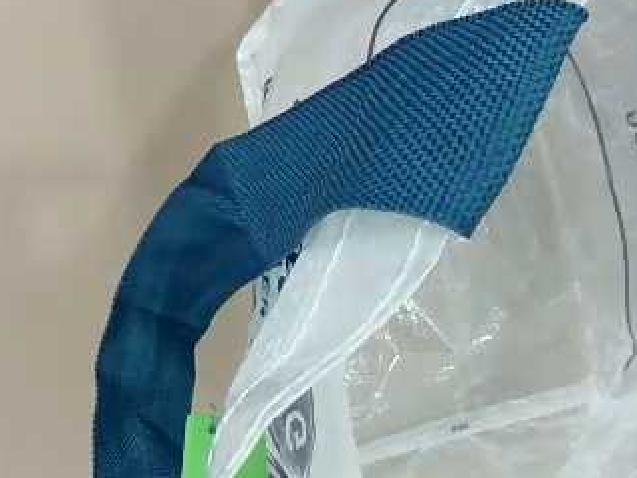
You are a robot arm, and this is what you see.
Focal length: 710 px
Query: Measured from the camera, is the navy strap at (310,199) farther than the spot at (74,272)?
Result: no
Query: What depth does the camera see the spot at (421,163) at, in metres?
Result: 0.106 metres
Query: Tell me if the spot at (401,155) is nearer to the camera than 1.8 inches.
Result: no
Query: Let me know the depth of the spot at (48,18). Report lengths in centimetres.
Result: 35.4 centimetres
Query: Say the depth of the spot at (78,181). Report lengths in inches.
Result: 14.1 inches
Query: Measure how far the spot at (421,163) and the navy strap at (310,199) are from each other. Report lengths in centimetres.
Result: 2.1 centimetres
